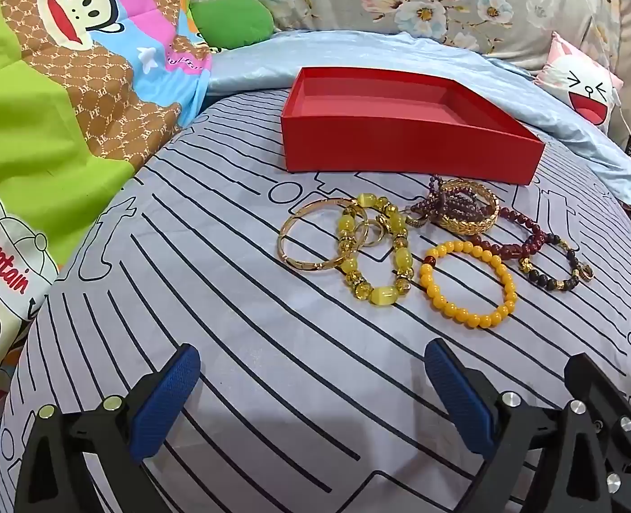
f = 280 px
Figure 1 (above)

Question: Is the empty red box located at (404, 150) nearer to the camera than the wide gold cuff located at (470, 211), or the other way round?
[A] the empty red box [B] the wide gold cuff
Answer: [B]

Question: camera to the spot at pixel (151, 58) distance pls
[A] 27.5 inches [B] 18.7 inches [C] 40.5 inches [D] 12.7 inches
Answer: [D]

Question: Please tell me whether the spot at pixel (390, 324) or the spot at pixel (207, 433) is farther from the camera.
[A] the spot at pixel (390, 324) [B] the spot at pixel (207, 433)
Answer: [A]

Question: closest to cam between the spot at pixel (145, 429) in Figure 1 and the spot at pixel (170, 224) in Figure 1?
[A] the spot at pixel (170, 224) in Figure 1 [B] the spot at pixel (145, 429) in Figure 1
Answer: [B]

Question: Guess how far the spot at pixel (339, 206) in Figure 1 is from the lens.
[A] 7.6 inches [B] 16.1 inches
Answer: [A]

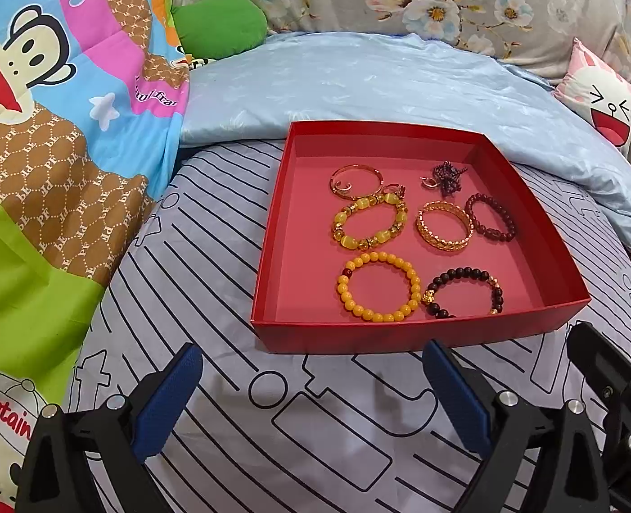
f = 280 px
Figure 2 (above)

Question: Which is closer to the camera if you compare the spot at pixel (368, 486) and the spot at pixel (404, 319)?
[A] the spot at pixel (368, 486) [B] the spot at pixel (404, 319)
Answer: [A]

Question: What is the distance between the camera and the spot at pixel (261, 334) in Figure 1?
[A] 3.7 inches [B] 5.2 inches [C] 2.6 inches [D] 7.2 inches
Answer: [B]

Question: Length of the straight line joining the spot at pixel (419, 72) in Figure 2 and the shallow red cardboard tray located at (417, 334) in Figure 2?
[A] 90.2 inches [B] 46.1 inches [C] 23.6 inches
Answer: [C]

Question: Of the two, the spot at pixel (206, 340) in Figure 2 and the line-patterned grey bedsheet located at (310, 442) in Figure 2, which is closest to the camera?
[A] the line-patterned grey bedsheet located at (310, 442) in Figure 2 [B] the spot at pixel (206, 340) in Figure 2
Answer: [A]

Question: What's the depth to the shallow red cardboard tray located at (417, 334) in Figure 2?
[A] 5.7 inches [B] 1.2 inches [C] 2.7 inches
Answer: [A]

